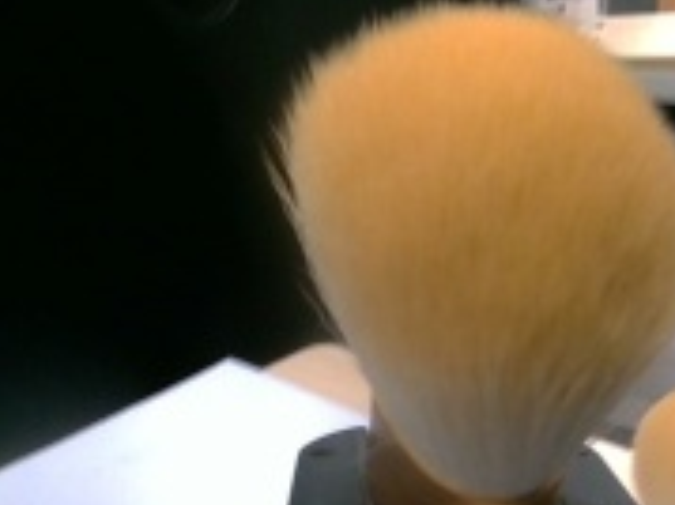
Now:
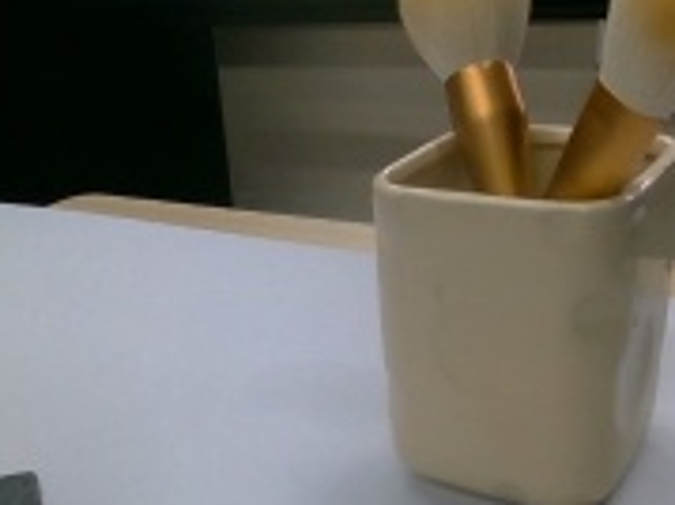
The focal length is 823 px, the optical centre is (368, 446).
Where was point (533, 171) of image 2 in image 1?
out of view
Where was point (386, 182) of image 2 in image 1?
out of view
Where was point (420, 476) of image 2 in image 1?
out of view
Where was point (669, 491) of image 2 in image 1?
out of view
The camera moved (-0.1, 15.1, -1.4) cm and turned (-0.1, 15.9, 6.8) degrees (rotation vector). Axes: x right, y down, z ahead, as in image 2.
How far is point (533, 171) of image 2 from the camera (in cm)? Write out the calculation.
In image 1: out of view, so can't triangulate
Depth by eye ≈ 28.9 cm
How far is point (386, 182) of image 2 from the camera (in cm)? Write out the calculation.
In image 1: out of view, so can't triangulate
Depth by eye ≈ 25.3 cm
